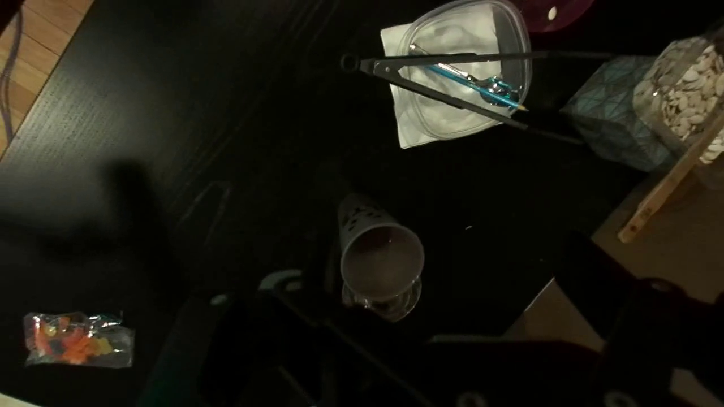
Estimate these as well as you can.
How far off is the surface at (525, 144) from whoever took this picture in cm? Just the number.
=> 65.8
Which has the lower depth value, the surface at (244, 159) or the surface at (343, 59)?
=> surface at (343, 59)
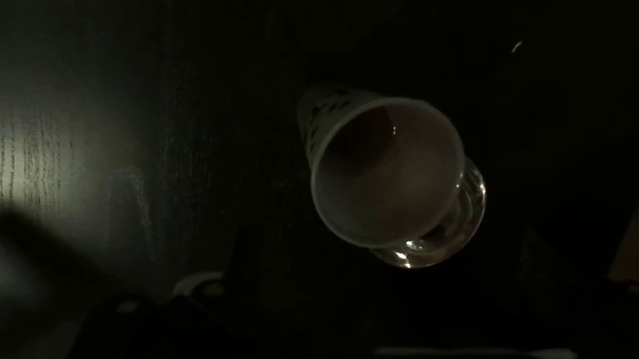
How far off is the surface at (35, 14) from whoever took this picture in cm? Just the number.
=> 38.2
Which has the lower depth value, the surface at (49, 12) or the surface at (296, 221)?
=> surface at (49, 12)
